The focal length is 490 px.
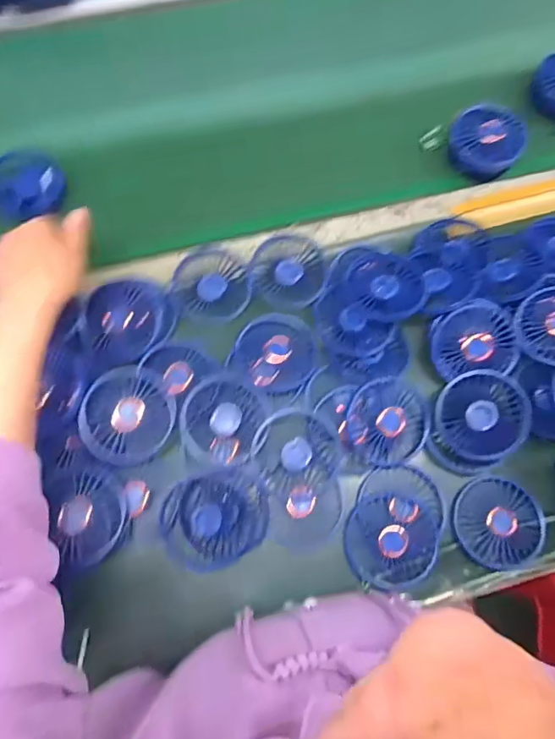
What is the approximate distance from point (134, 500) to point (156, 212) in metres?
0.43

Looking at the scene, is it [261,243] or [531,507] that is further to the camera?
[261,243]

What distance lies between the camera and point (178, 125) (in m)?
0.68

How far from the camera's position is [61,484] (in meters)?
0.46

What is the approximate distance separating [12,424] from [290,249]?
0.34 m

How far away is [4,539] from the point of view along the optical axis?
0.31 m

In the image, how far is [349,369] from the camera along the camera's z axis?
0.52 meters

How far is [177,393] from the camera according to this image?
49.4 centimetres

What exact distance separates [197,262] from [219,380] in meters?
0.15

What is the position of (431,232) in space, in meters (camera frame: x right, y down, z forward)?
(0.176, -0.156, 0.557)

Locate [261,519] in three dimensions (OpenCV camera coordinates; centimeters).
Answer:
(-1.5, 14.7, 47.5)

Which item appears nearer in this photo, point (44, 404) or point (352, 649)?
point (352, 649)

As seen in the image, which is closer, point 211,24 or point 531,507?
point 531,507

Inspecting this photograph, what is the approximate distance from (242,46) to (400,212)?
31.9 cm

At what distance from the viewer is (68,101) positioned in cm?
60.6

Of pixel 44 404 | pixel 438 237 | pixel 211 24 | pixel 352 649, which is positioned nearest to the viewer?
pixel 352 649

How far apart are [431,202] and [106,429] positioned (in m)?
0.45

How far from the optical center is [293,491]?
48.5cm

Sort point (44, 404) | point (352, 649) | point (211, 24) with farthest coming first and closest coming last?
point (211, 24) > point (44, 404) > point (352, 649)

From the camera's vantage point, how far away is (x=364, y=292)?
20.83 inches

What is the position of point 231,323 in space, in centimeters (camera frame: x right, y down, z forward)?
(-5.0, -5.0, 53.2)

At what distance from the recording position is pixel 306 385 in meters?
0.51

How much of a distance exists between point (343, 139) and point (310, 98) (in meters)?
0.07
